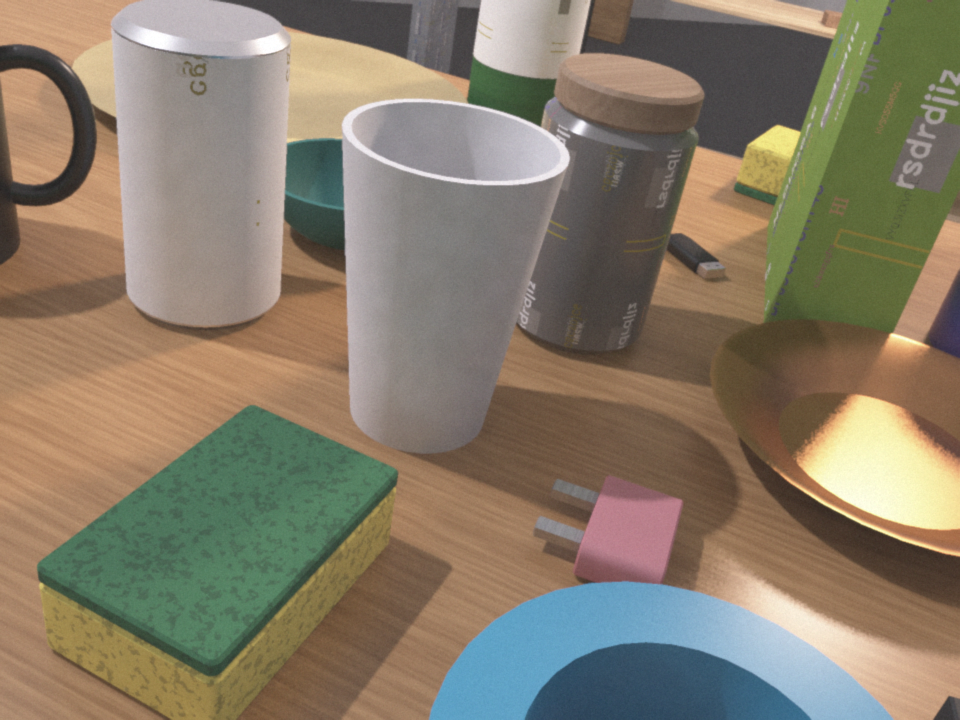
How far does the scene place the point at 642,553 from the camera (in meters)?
0.300

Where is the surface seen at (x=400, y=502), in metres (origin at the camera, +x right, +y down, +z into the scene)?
(-0.028, 0.050, 0.325)

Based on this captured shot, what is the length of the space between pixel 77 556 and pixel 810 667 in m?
0.188

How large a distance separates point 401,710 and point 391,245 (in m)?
0.140

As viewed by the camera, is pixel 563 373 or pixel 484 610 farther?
pixel 563 373

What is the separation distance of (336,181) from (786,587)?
0.321 metres

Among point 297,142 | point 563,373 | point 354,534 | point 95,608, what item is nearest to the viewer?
point 95,608

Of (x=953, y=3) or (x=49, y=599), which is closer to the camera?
(x=49, y=599)

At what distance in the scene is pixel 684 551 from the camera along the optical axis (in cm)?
32.7

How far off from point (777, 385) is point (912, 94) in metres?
0.136

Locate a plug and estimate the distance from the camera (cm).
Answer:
[694,256], 51.8 cm

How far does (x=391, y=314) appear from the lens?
0.313 metres

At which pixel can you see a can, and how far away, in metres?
(201, 158), 0.350 metres

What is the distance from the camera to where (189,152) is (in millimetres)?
348

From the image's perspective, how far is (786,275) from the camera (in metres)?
0.450

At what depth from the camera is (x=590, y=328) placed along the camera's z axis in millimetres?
413

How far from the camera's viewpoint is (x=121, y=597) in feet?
0.764

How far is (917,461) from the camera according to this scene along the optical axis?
0.389m

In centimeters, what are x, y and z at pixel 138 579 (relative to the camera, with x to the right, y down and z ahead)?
(-8.8, 5.6, 23.8)
